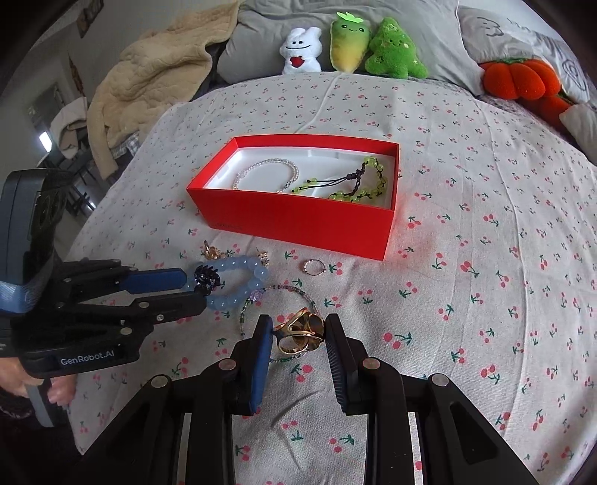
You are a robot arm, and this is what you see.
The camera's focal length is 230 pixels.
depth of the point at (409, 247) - 7.0 inches
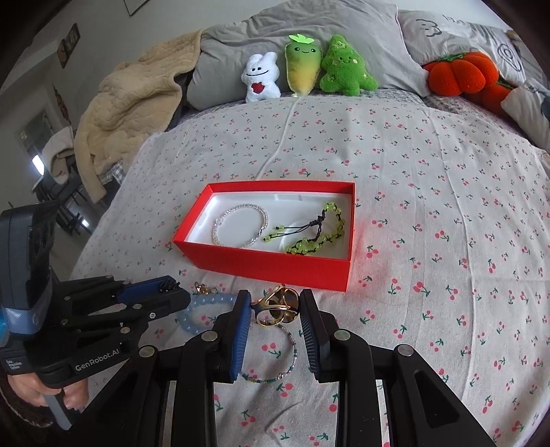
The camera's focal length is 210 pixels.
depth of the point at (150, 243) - 11.5 inches
